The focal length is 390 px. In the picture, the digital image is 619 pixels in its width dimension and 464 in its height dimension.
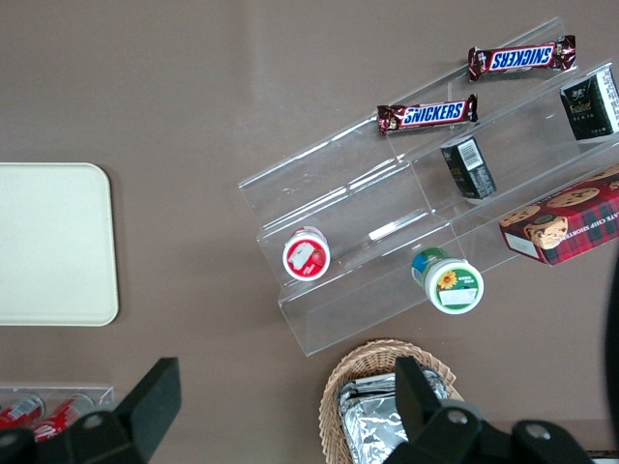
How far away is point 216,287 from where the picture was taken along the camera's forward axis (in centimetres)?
59.7

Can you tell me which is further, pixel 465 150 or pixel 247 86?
pixel 247 86

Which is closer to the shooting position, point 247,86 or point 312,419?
point 247,86

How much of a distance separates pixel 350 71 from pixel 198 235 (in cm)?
32.7

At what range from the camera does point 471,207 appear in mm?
545

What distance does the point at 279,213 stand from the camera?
57.0cm

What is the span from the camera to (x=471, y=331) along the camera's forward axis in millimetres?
603

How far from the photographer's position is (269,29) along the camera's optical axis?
1.756 ft

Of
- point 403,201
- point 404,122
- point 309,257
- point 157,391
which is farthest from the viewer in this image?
point 403,201

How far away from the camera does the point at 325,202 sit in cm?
56.5

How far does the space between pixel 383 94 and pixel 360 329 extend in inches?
13.00

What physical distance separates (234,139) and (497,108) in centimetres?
37.7

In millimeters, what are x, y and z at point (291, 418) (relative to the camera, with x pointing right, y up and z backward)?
(-39, -310, -631)

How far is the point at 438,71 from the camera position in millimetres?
539

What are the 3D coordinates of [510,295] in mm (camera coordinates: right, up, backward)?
(297, -101, -589)

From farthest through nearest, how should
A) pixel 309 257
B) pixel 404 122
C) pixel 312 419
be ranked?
pixel 312 419, pixel 404 122, pixel 309 257

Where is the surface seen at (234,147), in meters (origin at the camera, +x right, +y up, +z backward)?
(-0.118, 0.120, -0.560)

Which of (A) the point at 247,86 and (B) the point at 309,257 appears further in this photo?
(A) the point at 247,86

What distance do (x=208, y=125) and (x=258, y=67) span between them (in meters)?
0.109

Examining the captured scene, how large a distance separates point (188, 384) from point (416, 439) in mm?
612

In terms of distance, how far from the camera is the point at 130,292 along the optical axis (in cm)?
60.3

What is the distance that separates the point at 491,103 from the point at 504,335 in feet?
1.154

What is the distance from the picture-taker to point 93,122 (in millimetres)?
562
